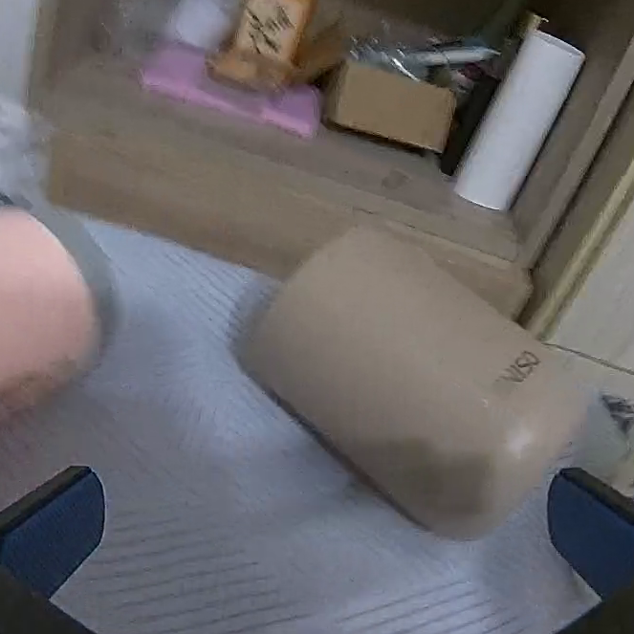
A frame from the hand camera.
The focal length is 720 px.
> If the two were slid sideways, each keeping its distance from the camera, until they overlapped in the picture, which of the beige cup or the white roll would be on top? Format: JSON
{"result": "the beige cup"}
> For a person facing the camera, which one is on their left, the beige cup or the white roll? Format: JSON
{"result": "the white roll"}
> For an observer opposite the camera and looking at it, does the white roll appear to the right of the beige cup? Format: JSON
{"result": "no"}
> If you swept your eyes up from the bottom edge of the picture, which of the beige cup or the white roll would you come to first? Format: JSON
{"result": "the beige cup"}
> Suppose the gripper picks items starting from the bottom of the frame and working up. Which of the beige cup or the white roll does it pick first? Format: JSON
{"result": "the beige cup"}
